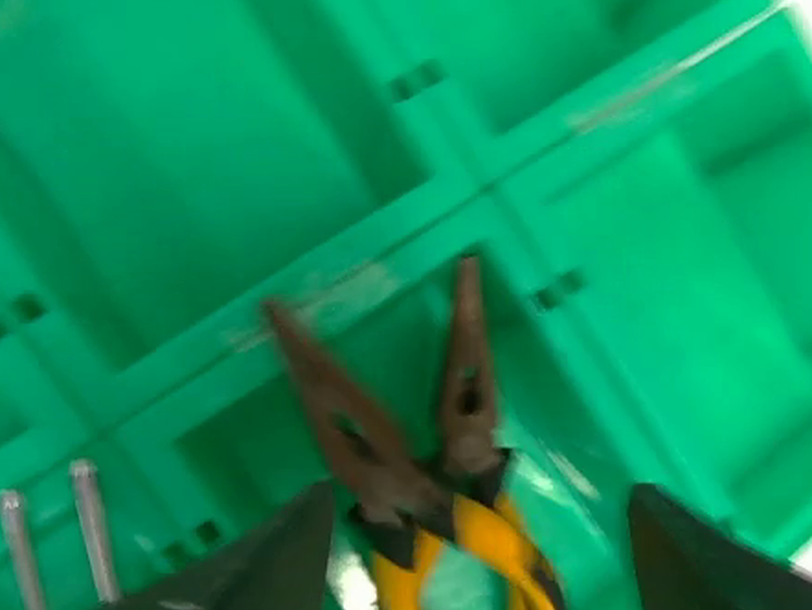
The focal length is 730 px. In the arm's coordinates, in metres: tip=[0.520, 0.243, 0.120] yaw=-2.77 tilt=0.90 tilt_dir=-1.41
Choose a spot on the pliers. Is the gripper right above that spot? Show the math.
Pliers: pixel (443, 530)
Spot straight below the gripper: (427, 476)
Gap right in the picture ≈ 0.006 m
Gap up in the picture ≈ -0.016 m
Picture right, in the arm's axes = (cos(yaw), sin(yaw)) = (cos(-2.77), sin(-2.77)) = (-0.932, -0.363)
Picture up, in the arm's axes = (-sin(yaw), cos(yaw)) = (0.363, -0.932)
Move = gap right · picture right + gap up · picture up = 0.006 · (-0.932, -0.363) + (-0.016) · (0.363, -0.932) = (-0.011, 0.013) m
Goal = tip + move = (0.520, 0.243) + (-0.011, 0.013) = (0.509, 0.256) m
Distance to move = √((-0.011)² + 0.013²) = 0.017 m
Lined up (within 0.02 m)? 0.017 < 0.02, so yes
